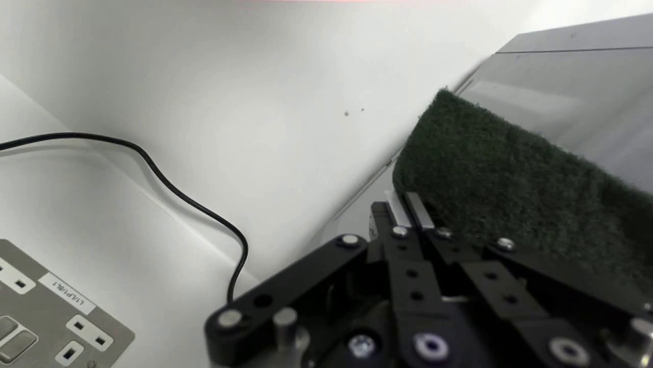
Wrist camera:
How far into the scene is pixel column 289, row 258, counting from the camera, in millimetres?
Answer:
Approximately 472 mm.
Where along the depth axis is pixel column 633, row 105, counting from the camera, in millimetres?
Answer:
Approximately 138 mm.
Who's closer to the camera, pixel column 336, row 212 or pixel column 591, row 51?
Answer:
Pixel column 591, row 51.
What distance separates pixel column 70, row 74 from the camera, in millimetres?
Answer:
Approximately 416 mm.
